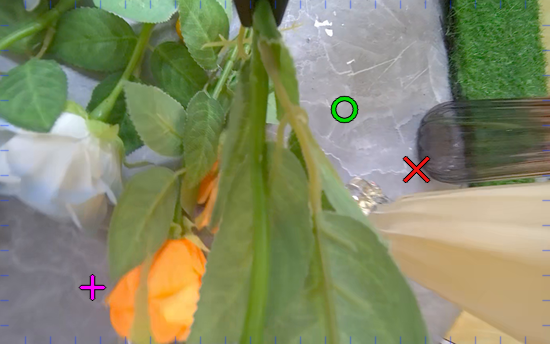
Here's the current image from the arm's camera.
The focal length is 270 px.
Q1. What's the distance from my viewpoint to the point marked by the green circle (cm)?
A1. Around 29.3 cm

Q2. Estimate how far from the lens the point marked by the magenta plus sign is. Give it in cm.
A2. Around 17.9 cm

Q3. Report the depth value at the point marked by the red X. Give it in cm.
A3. Around 36.1 cm

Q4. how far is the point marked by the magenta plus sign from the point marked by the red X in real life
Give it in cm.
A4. Around 36.9 cm

